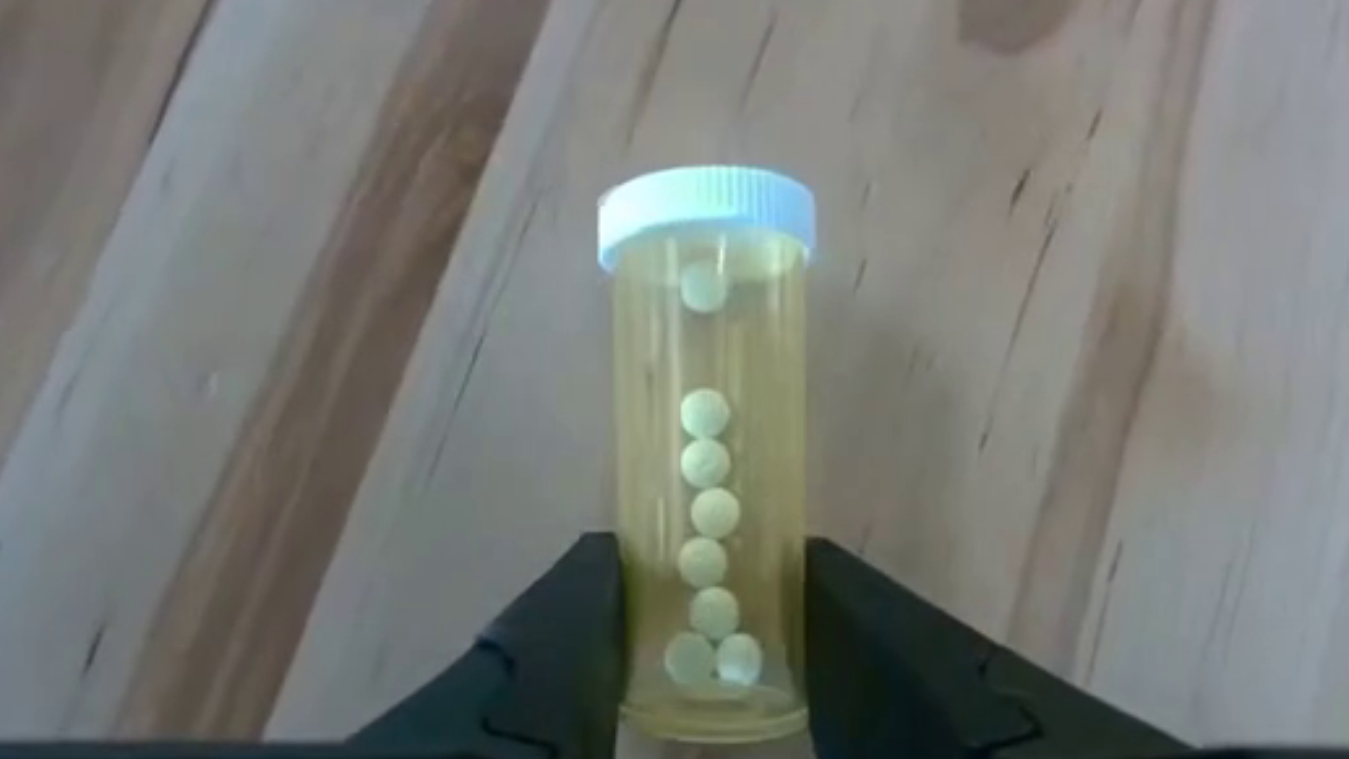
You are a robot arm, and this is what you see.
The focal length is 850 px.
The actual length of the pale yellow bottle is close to 6.7 cm.
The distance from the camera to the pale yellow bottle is 10.1 cm.
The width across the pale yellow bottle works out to 2.2 cm.
